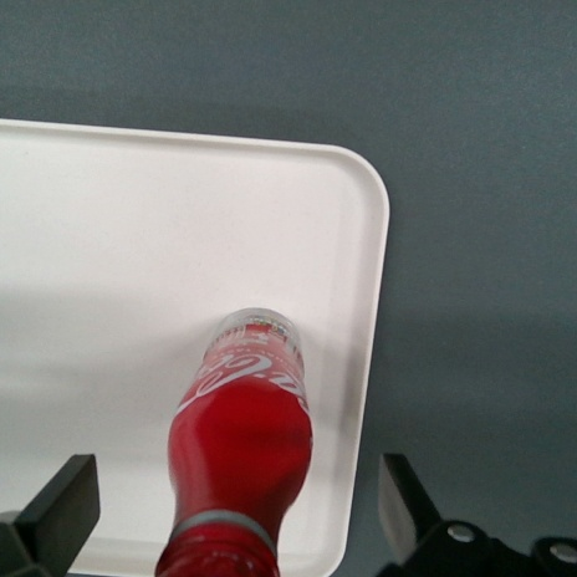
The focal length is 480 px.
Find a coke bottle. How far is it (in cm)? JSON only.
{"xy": [241, 466], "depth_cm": 13.2}
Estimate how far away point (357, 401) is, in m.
0.281
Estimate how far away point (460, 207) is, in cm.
26.5
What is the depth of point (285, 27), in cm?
24.7
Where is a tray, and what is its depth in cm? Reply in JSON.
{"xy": [10, 249], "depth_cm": 26.6}
